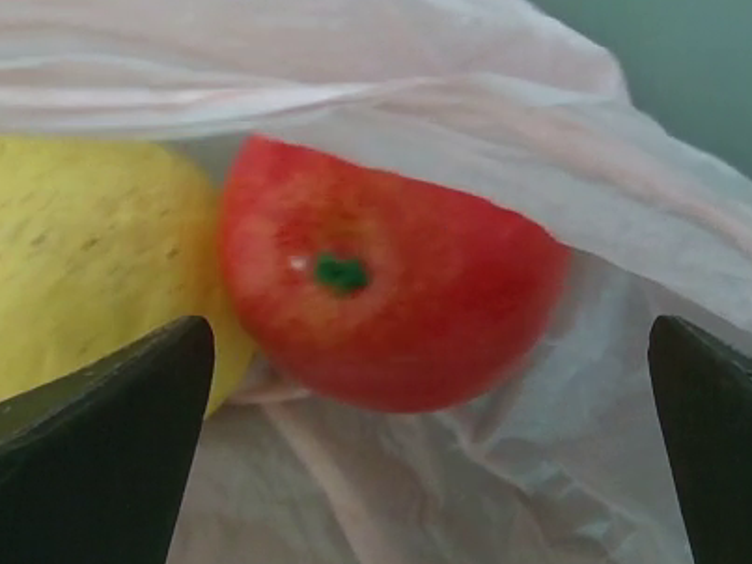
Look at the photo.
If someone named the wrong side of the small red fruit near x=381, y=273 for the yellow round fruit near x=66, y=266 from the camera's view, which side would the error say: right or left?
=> right
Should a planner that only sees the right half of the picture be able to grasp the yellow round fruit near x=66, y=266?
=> no
